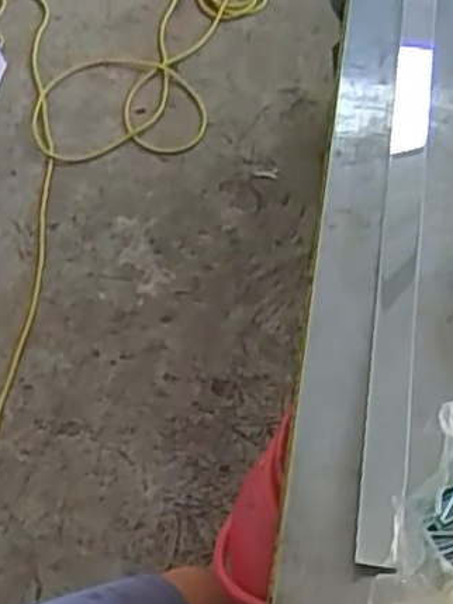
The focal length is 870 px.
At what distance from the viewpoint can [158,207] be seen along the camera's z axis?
162.4 centimetres

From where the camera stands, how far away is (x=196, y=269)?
1.547 meters

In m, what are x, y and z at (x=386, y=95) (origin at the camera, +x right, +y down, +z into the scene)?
(0.123, -0.155, 0.684)

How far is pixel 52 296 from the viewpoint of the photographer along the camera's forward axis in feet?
4.934

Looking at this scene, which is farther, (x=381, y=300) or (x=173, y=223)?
(x=173, y=223)

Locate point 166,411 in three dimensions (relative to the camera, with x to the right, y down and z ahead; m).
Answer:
(-0.096, 0.177, 1.379)

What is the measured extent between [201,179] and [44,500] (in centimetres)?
66.3

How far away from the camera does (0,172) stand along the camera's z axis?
1656 mm

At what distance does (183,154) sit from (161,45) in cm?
35.7

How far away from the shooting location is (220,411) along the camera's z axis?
4.491 ft

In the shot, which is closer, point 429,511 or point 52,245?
point 429,511

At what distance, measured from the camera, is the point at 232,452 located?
131.3 cm

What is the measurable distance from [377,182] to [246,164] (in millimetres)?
1055

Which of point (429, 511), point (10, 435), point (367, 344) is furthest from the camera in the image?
point (10, 435)

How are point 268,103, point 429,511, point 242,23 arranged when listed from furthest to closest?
point 242,23
point 268,103
point 429,511

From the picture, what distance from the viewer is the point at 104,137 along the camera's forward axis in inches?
67.74

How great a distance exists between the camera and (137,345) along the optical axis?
4.785 feet

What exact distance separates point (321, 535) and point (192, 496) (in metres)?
0.841

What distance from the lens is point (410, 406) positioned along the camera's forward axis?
520mm

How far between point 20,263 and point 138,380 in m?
0.307

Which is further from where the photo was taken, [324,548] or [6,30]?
[6,30]

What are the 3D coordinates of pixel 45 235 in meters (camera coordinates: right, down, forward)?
(-0.318, -0.112, 1.578)

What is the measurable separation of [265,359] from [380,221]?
82.3 cm
